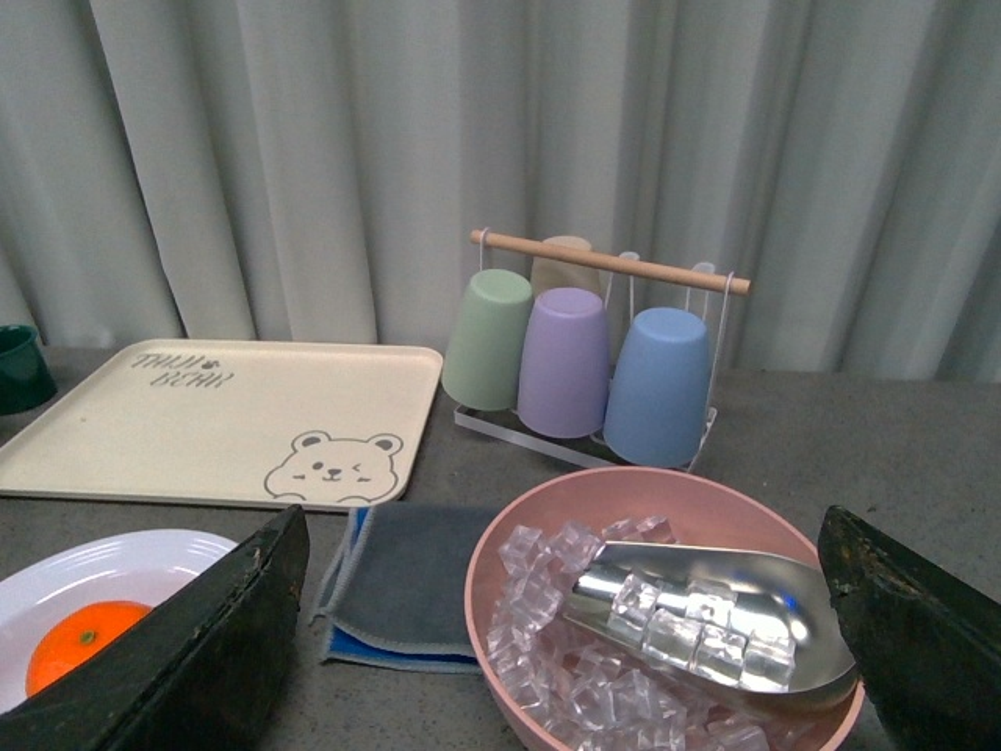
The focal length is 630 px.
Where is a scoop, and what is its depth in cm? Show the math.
Position in the image: (779, 598)
Opposite edges: (690, 683), (755, 552)
Size in the image = √((755 - 690)² + (683 - 552)²) = 146 px
Actual size ≈ 7.8 cm
Distance = focal length × actual size / size in the image = 630 × 7.8 / 146 = 33.7 cm
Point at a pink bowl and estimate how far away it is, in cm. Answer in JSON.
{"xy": [710, 515], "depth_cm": 39.1}
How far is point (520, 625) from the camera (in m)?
0.34
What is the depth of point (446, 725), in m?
0.36
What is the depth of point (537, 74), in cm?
60.4
